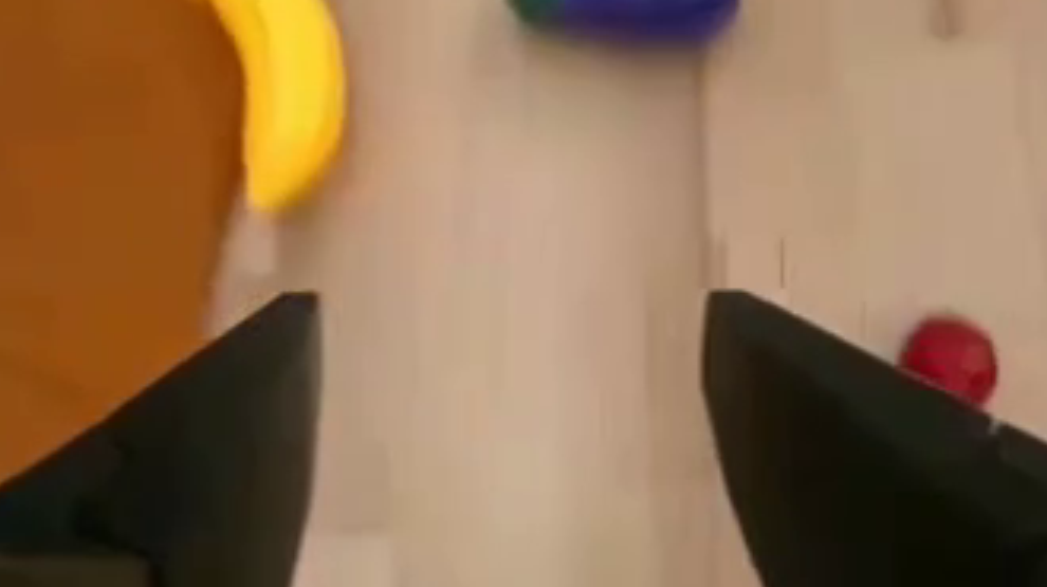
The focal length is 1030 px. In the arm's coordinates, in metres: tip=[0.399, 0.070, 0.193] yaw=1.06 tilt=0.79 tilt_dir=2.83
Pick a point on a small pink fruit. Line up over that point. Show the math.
Small pink fruit: pixel (950, 350)
Going straight down, the gripper lands at: (609, 499)
Error right in the image: about 0.095 m
Error up in the image: about 0.035 m
Image right, in the arm's axes = (cos(yaw), sin(yaw)) = (cos(1.06), sin(1.06)) = (0.489, 0.872)
Image up, in the arm's axes = (-sin(yaw), cos(yaw)) = (-0.872, 0.489)
Move = error right * image right + error up * image up = 0.095 * (0.489, 0.872) + 0.035 * (-0.872, 0.489) = (0.016, 0.100) m
Goal = tip + move = (0.399, 0.070) + (0.016, 0.100) = (0.415, 0.170) m
Distance to move = sqrt(0.016^2 + 0.100^2) = 0.101 m
Lined up to begin with (within 0.02 m)? 0.101 >= 0.02, so no
